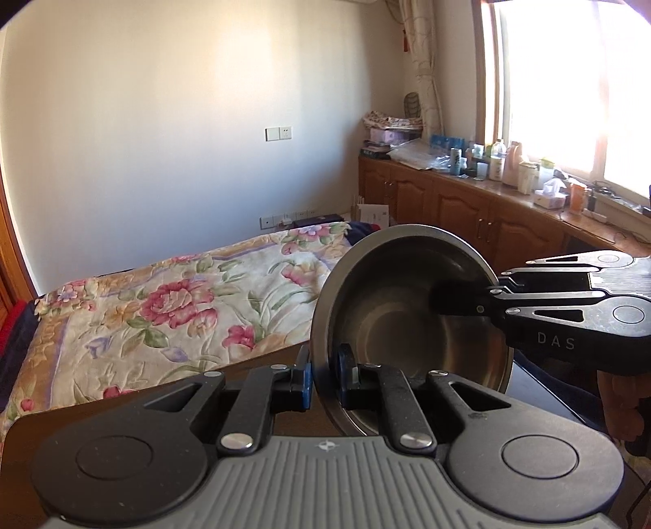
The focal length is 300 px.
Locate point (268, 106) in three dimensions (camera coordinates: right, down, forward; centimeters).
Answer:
(-36.6, -108.8, 161.8)

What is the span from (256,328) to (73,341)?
60.4 cm

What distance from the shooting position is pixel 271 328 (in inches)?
31.89

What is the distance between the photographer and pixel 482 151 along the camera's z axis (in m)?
1.434

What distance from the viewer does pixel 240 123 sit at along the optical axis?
160.1 cm

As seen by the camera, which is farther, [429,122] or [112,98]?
[429,122]

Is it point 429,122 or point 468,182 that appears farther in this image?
point 429,122

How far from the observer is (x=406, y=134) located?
69.61 inches

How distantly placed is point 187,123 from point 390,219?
139.7 centimetres

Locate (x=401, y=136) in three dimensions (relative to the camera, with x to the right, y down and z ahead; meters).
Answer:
(0.479, -0.953, 1.771)

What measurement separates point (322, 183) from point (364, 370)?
205.0cm

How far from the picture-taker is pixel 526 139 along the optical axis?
4.307ft

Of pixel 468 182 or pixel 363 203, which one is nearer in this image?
pixel 468 182

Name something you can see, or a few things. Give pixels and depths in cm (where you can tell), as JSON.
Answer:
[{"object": "dark table", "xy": [40, 429]}, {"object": "stainless steel bowl", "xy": [407, 326], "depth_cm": 19.2}]

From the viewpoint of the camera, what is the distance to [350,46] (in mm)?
1590

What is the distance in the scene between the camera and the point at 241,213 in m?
1.883

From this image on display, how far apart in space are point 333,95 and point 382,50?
1.825ft

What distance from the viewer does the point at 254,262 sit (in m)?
1.123
